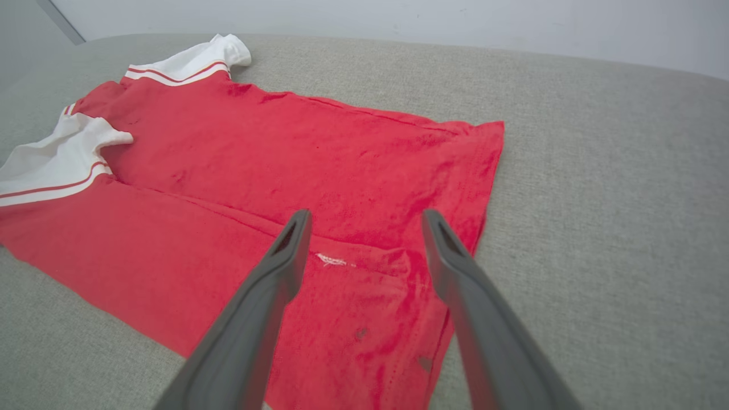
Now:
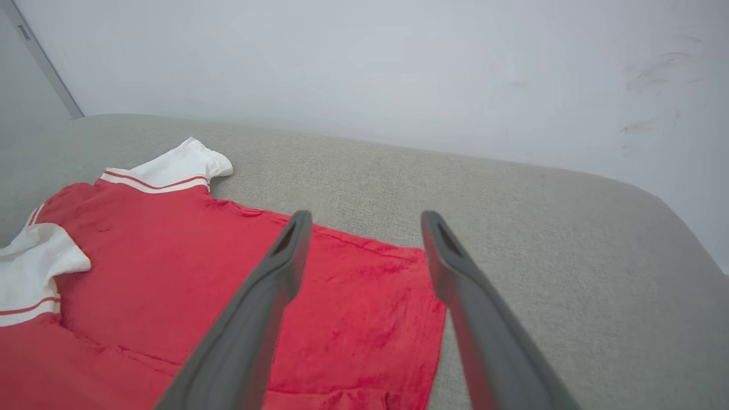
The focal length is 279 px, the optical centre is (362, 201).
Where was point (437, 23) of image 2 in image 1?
out of view
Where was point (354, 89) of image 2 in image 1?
out of view
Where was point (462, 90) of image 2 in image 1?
out of view
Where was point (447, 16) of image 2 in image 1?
out of view
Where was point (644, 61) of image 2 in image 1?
out of view
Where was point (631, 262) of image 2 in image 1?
out of view
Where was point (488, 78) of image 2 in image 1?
out of view
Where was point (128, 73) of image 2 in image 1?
out of view
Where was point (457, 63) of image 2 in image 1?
out of view
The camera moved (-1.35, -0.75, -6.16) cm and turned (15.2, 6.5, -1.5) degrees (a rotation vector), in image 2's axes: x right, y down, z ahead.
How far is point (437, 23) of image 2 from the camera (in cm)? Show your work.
Match in image 1: out of view, so can't triangulate
Estimated depth: about 45.9 cm
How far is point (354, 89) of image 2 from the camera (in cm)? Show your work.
Match in image 1: out of view, so can't triangulate
Estimated depth: about 56.9 cm
